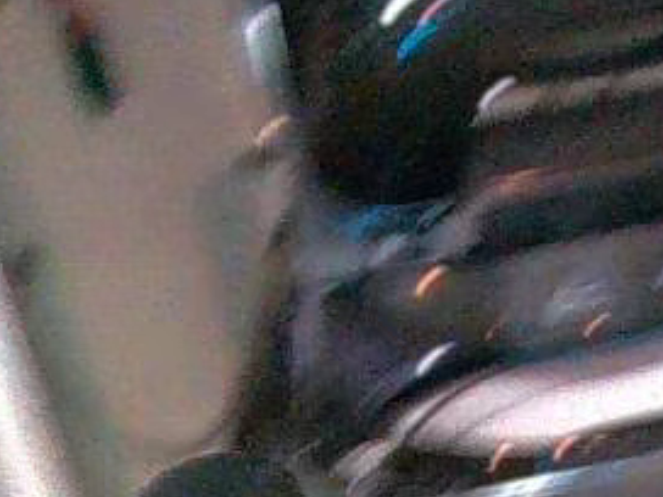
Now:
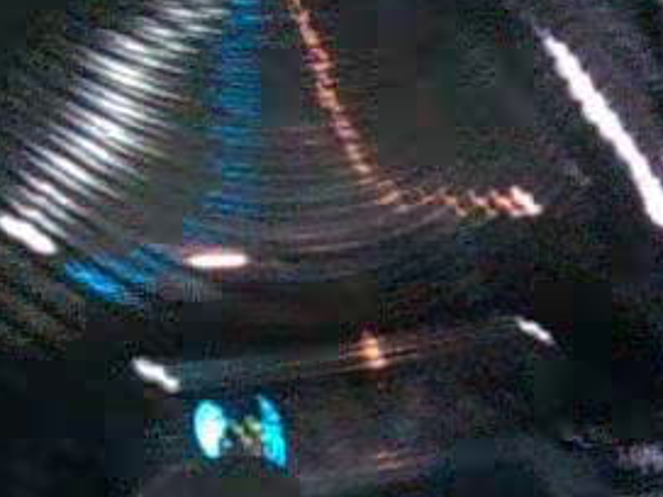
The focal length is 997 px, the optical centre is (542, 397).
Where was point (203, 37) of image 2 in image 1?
out of view
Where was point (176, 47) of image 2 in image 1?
out of view
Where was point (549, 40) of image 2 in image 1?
out of view
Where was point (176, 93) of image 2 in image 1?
out of view
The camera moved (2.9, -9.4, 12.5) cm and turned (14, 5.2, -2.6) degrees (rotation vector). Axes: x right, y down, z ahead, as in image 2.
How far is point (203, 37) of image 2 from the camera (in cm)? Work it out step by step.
Match in image 1: out of view, so can't triangulate
Depth by eye: about 44.4 cm
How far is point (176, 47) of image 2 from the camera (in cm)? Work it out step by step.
Match in image 1: out of view, so can't triangulate
Depth by eye: about 44.0 cm
